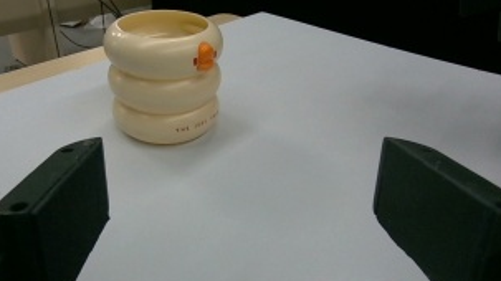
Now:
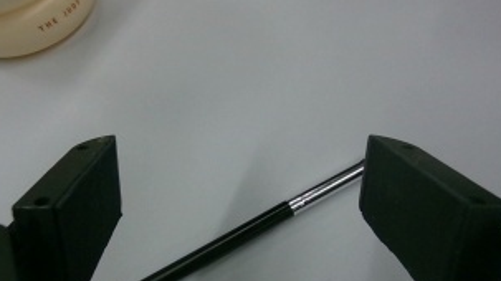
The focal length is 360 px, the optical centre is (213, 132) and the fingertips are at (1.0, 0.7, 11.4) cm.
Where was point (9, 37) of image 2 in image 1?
[153, 128]
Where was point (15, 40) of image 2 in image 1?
[155, 132]
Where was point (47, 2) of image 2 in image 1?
[185, 116]
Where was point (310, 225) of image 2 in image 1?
out of view
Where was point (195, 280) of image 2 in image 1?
out of view
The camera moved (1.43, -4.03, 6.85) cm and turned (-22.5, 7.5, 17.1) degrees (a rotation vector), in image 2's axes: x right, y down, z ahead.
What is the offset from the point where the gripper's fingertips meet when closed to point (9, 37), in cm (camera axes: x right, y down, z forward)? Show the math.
Match in image 1: (153, 128)
Lens distortion: small
Corrected for the turn = (153, 128) rotated by (22.5, -7.5, -17.1) degrees = (76, 6)
Disparity in x = 76 − 9 = 67 px
Pixels from centre = 76 − 213 = -137 px
Depth = (focal length × move right − pixels from centre × move ahead) / disparity = (360 × 1.43 − (-137) × 6.85) / 67 = (514.8 − (-938.45)) / 67 = 1453.25 / 67 = 21.7 cm
Right of the camera ≈ -12.5 cm
Down from the camera ≈ -5.8 cm
Offset = (right, down, depth) − fingertips = (-12.5, -5.8, 21.7) − (1.0, 0.7, 11.4) = (-13.5, -6.5, 10.3) cm
Between the fingers? no
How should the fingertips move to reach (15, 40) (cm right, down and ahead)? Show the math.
Match in image 1: (155, 132)
Lens distortion: small
Corrected for the turn = (155, 132) rotated by (22.5, -7.5, -17.1) degrees = (80, 10)
Disparity in x = 80 − 15 = 65 px
Pixels from centre = 80 − 213 = -133 px
Depth = (focal length × move right − pixels from centre × move ahead) / disparity = (360 × 1.43 − (-133) × 6.85) / 65 = (514.8 − (-911.05)) / 65 = 1425.85 / 65 = 21.9 cm
Right of the camera = (x − centre x) × depth / focal length = (15 − 213) × 21.9 / 360 = -12.0 cm
Down from the camera = (y − centre y) × depth / focal length = (40 − 132) × 21.9 / 360 = -5.6 cm
Offset = (right, down, depth) − fingertips = (-12.0, -5.6, 21.9) − (1.0, 0.7, 11.4) = (-13.0, -6.3, 10.5) cm
Between the fingers? no
